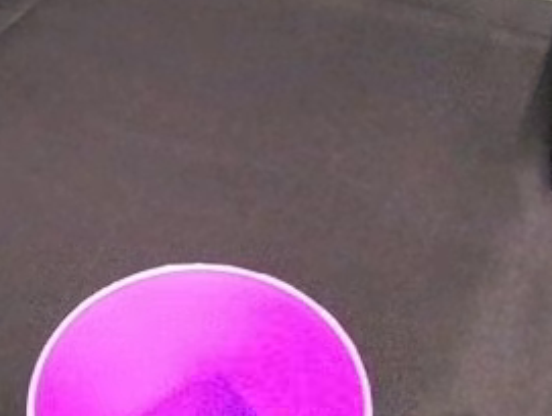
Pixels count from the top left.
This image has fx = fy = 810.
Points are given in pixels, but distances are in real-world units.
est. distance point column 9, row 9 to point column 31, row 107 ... 8.8 cm.
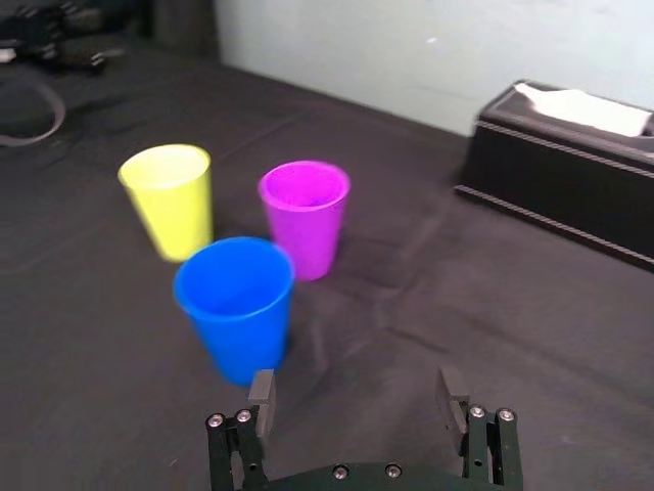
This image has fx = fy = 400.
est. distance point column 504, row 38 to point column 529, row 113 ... 40.5 cm.
